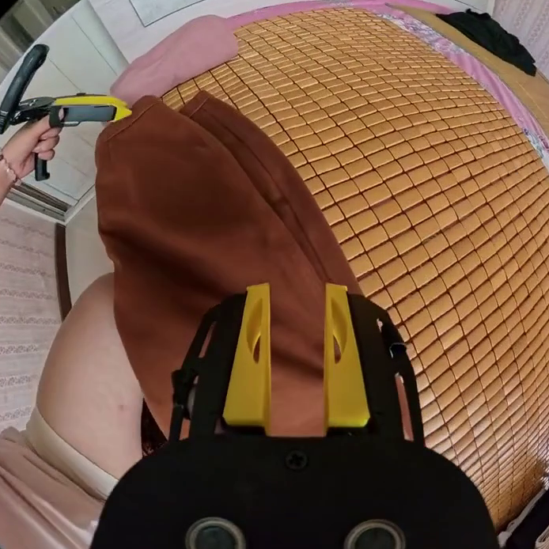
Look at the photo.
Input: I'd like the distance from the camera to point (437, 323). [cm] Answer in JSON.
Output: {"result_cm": 19.5}
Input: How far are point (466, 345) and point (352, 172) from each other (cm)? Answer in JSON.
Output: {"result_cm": 24.1}
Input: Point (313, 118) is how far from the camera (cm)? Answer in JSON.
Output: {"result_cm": 25.5}
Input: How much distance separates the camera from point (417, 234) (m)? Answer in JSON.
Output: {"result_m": 0.211}
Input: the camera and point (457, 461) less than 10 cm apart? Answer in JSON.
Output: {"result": false}
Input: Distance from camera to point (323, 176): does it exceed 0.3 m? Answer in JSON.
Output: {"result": false}
